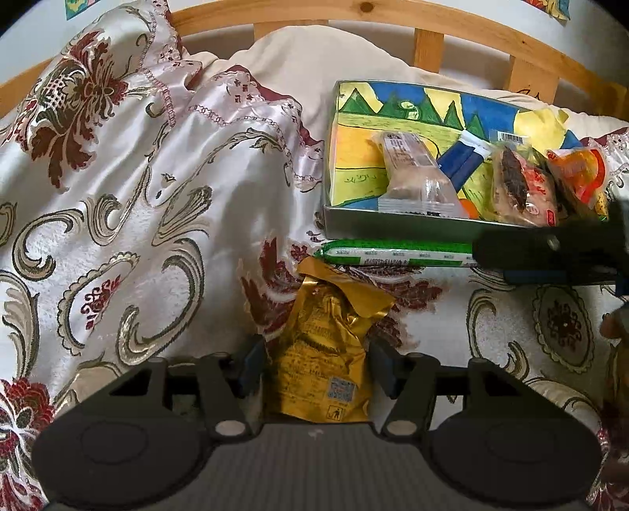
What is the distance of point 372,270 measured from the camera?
20.2cm

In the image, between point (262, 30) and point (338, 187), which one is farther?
point (262, 30)

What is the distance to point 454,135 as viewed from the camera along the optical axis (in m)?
0.300

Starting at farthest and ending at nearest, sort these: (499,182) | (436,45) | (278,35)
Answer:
(436,45)
(278,35)
(499,182)

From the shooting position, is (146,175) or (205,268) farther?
(146,175)

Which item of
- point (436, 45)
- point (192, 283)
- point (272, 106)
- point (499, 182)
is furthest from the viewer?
point (436, 45)

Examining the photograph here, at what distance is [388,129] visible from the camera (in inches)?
12.08

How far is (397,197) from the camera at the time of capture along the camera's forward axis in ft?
0.562

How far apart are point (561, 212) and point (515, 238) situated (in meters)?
0.198

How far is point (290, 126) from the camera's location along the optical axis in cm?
25.9

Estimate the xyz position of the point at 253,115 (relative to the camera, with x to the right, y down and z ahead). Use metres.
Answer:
(-0.059, -0.147, 0.240)

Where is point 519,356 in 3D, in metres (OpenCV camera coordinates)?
(0.137, 0.057, 0.157)

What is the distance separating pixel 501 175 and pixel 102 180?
0.367 metres

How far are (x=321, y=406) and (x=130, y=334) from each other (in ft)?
0.339

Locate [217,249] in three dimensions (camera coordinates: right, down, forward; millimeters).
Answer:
(-56, -14, 157)

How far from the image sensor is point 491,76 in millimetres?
371

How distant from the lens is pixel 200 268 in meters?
0.145

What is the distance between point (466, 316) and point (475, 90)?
1.282 feet

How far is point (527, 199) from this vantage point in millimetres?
206

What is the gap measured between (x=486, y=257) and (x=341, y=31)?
1.294 feet

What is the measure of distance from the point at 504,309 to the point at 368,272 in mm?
106

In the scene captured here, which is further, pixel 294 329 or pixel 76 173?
pixel 76 173

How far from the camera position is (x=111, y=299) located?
141 mm
